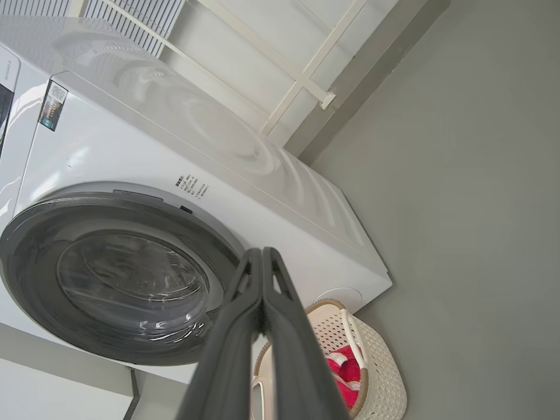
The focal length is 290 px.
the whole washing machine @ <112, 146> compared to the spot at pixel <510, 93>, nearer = The whole washing machine @ <112, 146>
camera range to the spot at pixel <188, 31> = 49.2 in
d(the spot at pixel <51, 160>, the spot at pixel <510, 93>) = 35.5 in
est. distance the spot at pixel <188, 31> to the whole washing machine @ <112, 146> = 43.0 in
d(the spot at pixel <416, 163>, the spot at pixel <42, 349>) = 89.5 in
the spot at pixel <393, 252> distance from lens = 27.3 in
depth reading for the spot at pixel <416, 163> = 31.2 in
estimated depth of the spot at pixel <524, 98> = 25.0 in
